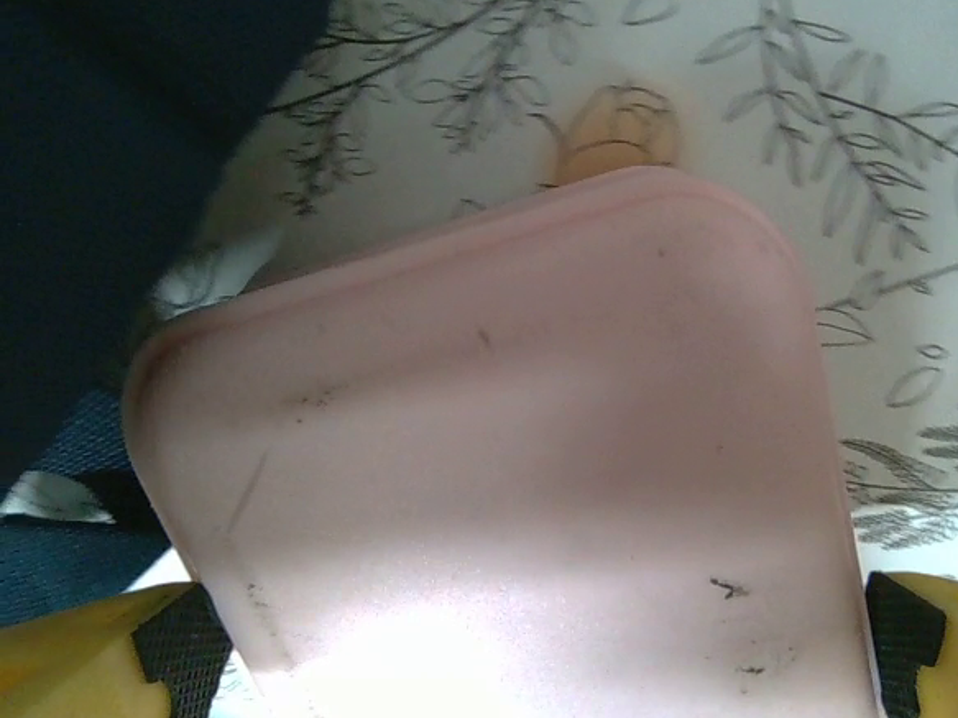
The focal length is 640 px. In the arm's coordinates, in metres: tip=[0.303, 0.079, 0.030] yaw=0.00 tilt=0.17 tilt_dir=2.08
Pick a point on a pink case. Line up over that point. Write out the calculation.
Pink case: pixel (495, 462)
Where the gripper would land: (538, 607)
Gap right in the image ≈ -0.005 m
Gap up in the image ≈ 0.027 m
Image right, in the arm's axes = (cos(yaw), sin(yaw)) = (cos(0.00), sin(0.00)) = (1.000, 0.000)
Image up, in the arm's axes = (-sin(yaw), cos(yaw)) = (0.000, 1.000)
Move = gap right × image right + gap up × image up = -0.005 × (1.000, 0.000) + 0.027 × (0.000, 1.000) = (-0.005, 0.027) m
New position = tip + move = (0.303, 0.079) + (-0.005, 0.027) = (0.298, 0.106) m
Distance to move = √((-0.005)² + 0.027²) = 0.027 m
Lined up before moving (within 0.02 m)? 0.027 ≥ 0.02, so no
